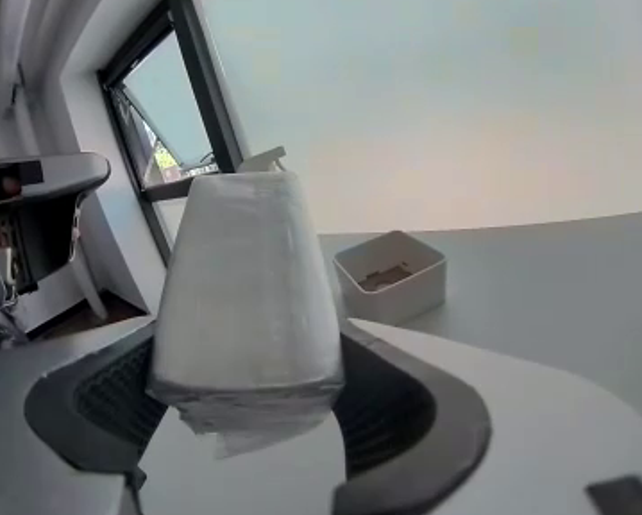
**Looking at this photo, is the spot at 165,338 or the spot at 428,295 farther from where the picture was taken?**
spot at 428,295

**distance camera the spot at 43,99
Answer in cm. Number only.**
109

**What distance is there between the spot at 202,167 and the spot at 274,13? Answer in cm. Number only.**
85

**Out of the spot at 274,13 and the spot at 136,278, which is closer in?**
spot at 274,13

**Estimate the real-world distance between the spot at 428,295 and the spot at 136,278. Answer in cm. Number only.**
174

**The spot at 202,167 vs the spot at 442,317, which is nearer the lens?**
spot at 442,317

